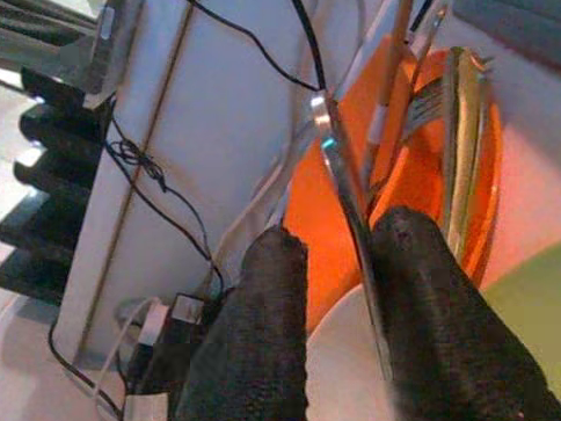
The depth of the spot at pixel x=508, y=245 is 204 mm.
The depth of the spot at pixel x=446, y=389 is 61 mm.
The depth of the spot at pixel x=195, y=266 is 583 mm.
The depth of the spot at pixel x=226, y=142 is 486 mm.
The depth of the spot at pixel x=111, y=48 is 398 mm.
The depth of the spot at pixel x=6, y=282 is 669 mm.
